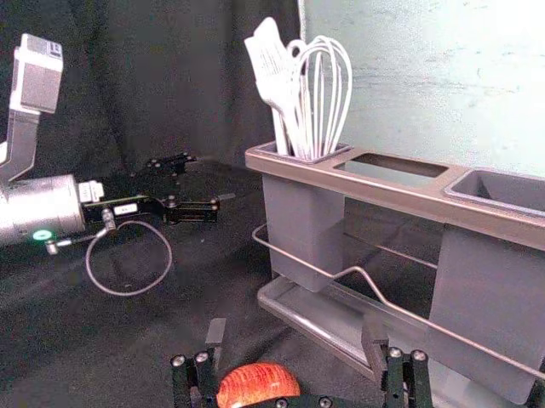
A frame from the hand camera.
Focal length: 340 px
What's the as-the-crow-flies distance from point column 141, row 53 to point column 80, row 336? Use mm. 579 mm
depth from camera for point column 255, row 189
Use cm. 61.0 cm
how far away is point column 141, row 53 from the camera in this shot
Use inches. 27.1 in
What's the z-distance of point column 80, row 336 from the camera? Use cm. 32.4 cm
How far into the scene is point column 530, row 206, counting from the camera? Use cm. 18.9 cm
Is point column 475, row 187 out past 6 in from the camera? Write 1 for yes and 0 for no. 1
